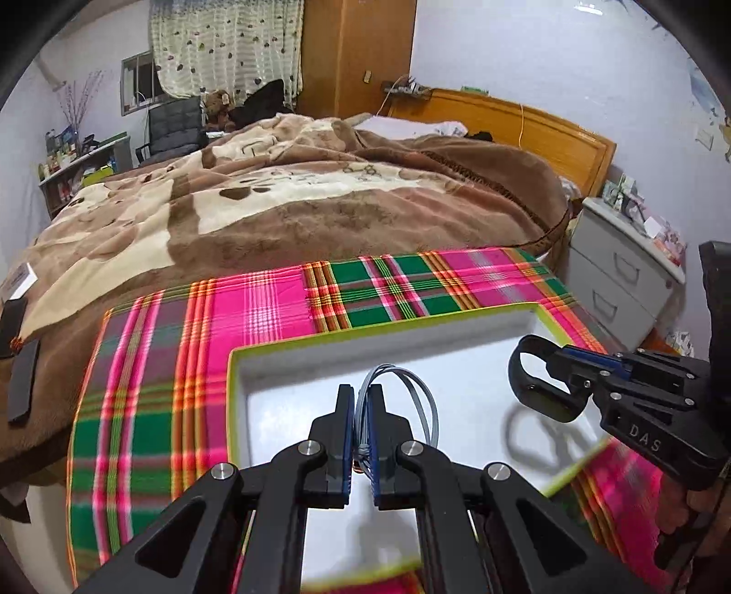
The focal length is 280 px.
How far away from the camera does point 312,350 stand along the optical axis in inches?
7.80

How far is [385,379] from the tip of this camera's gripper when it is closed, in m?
0.080

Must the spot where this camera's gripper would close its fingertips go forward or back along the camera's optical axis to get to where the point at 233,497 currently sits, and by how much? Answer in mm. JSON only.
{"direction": "back", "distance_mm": 73}

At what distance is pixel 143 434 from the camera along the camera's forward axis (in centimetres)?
14.9

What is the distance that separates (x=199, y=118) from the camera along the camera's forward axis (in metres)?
1.471

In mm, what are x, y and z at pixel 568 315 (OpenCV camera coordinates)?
(264, -6, 289)

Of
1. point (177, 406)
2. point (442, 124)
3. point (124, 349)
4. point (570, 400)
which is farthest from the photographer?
point (442, 124)

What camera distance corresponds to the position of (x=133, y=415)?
0.157 meters

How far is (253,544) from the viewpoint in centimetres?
4.2

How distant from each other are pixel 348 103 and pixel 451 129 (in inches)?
29.20

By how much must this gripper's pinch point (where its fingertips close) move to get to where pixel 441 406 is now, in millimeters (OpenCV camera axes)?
(59, 29, 64)

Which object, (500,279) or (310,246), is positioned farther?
(310,246)

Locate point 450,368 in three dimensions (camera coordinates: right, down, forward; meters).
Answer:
(0.072, 0.040, 0.219)

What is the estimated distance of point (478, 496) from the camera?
6.3cm

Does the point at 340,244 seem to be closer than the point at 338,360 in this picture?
No

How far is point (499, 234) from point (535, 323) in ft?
1.329

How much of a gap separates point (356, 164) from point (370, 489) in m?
0.868

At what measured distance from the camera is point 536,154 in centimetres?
92.4

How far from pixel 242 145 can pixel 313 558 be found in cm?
124.5

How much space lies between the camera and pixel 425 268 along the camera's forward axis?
32.1 cm

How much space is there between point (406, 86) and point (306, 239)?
1.685 m

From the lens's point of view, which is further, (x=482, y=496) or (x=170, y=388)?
(x=170, y=388)

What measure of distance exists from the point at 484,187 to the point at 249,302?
76.1 centimetres

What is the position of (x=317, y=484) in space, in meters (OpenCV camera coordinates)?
(-0.013, 0.046, 0.069)

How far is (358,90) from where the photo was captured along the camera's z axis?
1.393 metres

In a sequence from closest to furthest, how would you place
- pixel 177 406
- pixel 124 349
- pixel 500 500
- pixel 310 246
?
pixel 500 500
pixel 177 406
pixel 124 349
pixel 310 246

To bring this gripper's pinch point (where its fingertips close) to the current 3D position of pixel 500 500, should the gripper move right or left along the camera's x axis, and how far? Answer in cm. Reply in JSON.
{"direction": "right", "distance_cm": 3.6}
